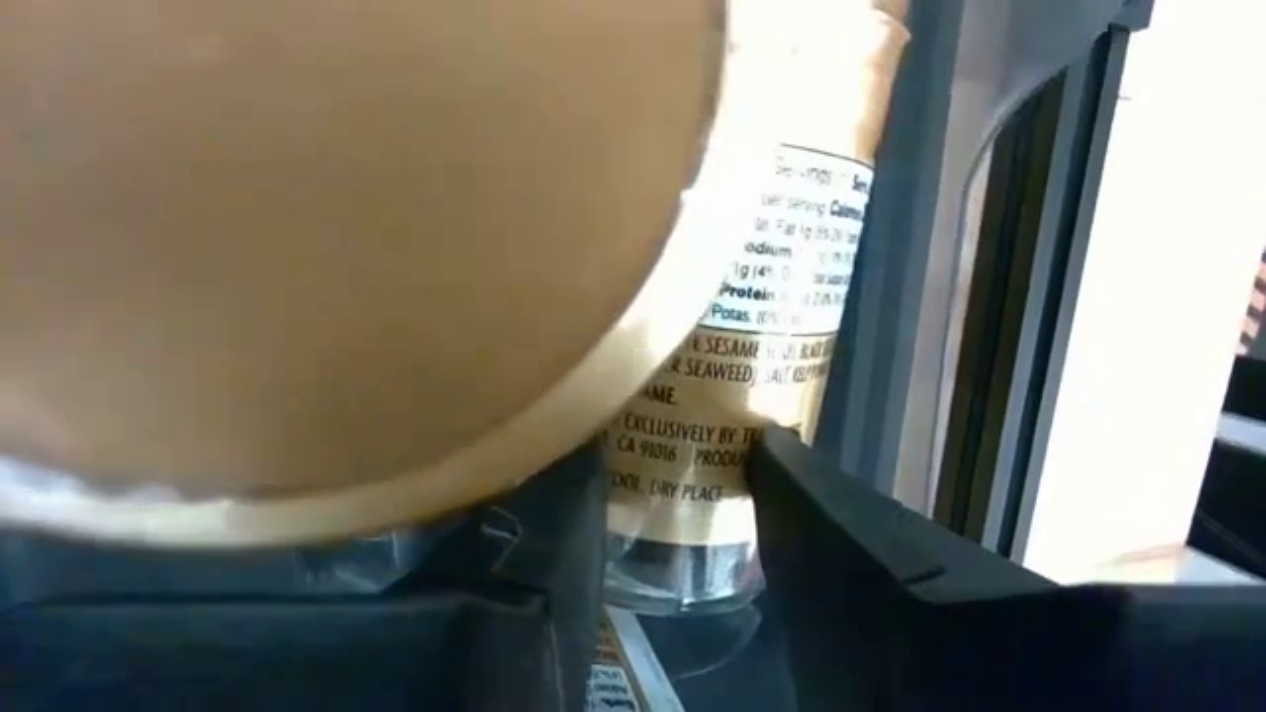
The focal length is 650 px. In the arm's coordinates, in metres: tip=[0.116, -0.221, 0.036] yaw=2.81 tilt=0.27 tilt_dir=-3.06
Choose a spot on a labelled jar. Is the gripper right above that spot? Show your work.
Labelled jar: at (762, 297)
Spot straight below the gripper: (692, 461)
Gap right in the image ≈ 0.007 m
Gap up in the image ≈ 0.029 m
Image right, in the arm's axes = (cos(yaw), sin(yaw)) = (cos(2.81), sin(2.81)) = (-0.946, 0.326)
Image up, in the arm's axes = (-sin(yaw), cos(yaw)) = (-0.326, -0.946)
Move = gap right * image right + gap up * image up = 0.007 * (-0.946, 0.326) + 0.029 * (-0.326, -0.946) = (-0.016, -0.025) m
New position = tip + move = (0.116, -0.221) + (-0.016, -0.025) = (0.100, -0.246) m
Distance to move = sqrt((-0.016)^2 + (-0.025)^2) = 0.030 m
Lined up (within 0.02 m)? 0.030 >= 0.02, so no
